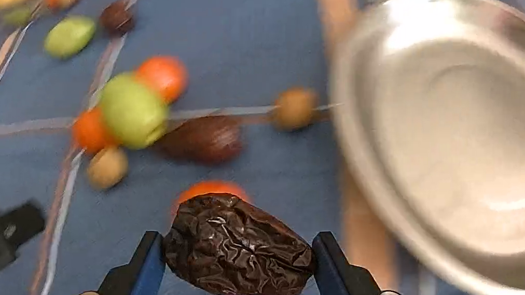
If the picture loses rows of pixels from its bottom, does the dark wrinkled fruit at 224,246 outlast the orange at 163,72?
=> no
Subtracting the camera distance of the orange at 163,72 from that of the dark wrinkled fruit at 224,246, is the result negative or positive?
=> negative
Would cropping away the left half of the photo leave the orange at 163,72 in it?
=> no
